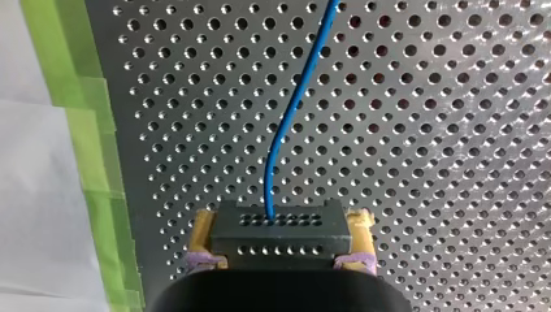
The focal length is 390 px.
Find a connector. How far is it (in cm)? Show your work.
Pixel: (280, 237)
Opposite edges: (209, 234), (350, 234)
Span in pixels = 350 − 209 = 141 px
True span ≈ 4.0 cm
Depth = focal length × true span ÷ span in pixels = 390 × 4.0 ÷ 141 = 11.1 cm
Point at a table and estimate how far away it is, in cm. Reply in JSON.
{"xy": [421, 130], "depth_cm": 31.1}
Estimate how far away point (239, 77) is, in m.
0.301
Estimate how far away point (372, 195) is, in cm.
34.1
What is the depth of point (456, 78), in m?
0.286
